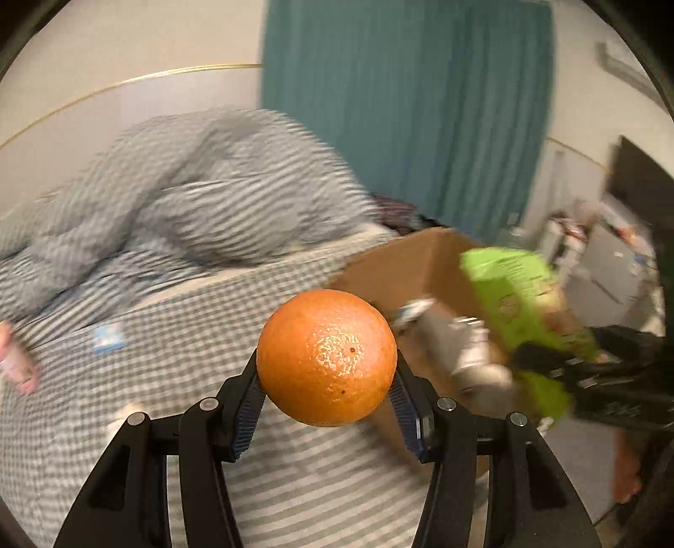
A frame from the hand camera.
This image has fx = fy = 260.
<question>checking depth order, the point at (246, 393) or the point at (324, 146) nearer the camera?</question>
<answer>point at (246, 393)</answer>
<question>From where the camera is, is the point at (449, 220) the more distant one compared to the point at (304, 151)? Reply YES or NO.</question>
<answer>YES</answer>
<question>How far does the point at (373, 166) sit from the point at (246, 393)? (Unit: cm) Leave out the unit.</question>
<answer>199.9</answer>
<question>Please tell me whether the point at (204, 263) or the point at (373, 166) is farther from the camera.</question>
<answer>point at (373, 166)</answer>
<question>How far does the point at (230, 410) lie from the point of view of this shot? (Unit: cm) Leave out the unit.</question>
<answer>7.2</answer>
